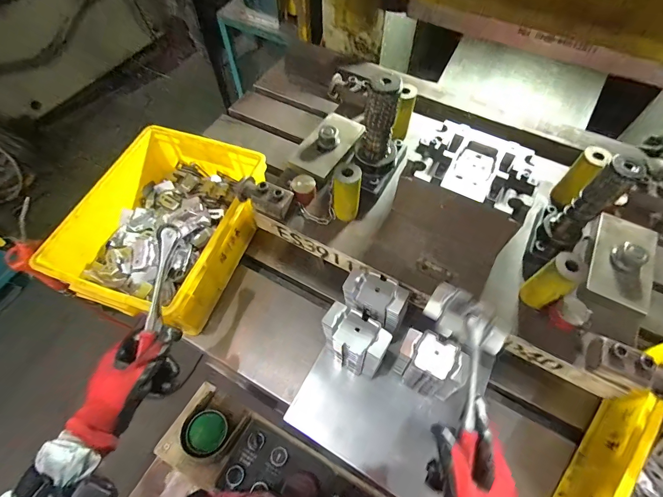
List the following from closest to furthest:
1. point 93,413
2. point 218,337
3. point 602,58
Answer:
point 93,413
point 218,337
point 602,58

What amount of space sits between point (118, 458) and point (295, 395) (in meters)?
1.132

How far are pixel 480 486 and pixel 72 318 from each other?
6.714 feet

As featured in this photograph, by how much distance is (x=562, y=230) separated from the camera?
503 mm

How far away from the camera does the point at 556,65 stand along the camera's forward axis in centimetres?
112.1

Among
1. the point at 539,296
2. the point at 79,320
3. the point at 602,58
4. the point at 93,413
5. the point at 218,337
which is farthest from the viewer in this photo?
the point at 79,320

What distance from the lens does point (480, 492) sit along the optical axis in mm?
312

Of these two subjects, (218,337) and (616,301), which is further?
(218,337)

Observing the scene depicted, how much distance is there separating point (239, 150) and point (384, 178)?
0.276 m

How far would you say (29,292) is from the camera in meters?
1.759

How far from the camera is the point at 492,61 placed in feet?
3.789

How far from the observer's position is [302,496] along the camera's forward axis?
593 millimetres

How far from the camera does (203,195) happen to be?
702 millimetres

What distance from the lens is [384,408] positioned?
55.5cm

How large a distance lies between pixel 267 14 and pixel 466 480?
64.75 inches

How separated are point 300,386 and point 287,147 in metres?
0.539

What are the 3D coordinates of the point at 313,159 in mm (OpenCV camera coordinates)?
(-32, -160, 621)

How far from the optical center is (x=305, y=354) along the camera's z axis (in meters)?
0.599

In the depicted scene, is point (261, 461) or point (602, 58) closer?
point (261, 461)

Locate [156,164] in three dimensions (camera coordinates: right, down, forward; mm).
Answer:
(-382, -184, 755)

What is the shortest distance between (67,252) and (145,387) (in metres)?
0.363

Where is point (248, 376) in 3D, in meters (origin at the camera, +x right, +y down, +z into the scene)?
(-0.137, 0.212, 0.572)
